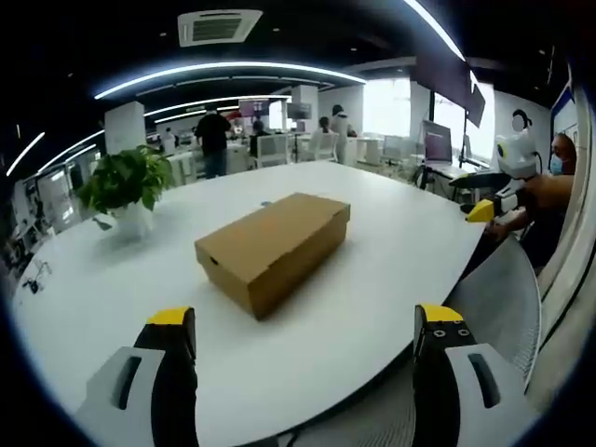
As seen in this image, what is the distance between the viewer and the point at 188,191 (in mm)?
885

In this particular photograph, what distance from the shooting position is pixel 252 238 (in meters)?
0.32

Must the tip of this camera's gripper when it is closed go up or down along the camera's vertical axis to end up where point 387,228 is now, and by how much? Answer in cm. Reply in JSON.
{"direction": "up", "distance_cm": 3.2}

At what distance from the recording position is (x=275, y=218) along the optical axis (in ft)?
1.27

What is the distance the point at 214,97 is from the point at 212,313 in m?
6.97

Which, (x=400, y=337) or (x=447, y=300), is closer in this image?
(x=400, y=337)

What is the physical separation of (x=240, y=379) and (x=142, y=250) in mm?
474

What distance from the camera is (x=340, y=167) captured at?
3.966ft

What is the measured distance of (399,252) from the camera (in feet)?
1.37

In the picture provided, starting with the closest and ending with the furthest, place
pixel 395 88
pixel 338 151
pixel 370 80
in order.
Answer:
pixel 338 151 < pixel 395 88 < pixel 370 80

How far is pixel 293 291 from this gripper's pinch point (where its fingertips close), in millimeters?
219

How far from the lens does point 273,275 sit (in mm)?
271

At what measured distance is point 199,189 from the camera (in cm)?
89.3

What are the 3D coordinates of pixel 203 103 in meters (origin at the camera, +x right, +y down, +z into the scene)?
(-3.351, -3.899, 5.000)

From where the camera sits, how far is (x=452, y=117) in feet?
10.22

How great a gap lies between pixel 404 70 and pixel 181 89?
5911 mm

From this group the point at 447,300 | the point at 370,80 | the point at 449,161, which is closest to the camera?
the point at 447,300

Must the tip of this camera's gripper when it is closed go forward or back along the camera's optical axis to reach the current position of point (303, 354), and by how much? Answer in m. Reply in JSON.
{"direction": "forward", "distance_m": 0.100}

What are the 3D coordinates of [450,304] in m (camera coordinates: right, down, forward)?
(0.271, 0.153, 0.270)

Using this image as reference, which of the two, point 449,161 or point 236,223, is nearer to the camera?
point 236,223

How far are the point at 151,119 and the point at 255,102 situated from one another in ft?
14.65

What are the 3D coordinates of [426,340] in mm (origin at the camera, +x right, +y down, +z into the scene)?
(55, 54, 65)

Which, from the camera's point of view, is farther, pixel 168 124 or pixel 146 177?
pixel 168 124

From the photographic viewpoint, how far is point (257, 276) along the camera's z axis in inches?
9.54

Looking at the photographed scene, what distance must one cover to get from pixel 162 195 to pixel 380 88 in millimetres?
5897

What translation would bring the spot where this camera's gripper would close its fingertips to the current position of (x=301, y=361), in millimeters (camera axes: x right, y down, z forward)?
(-2, 135, 89)

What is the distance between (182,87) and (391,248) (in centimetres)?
603.9
